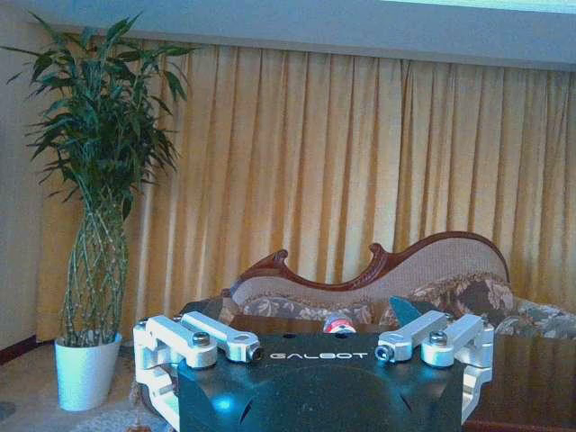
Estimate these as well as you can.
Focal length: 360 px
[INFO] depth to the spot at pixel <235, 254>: 266 centimetres
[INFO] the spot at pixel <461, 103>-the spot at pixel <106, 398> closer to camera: the spot at pixel <106, 398>
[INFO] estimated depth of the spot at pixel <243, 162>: 266 centimetres
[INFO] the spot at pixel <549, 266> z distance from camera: 271 centimetres
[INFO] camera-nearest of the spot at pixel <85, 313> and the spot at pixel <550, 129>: the spot at pixel <85, 313>
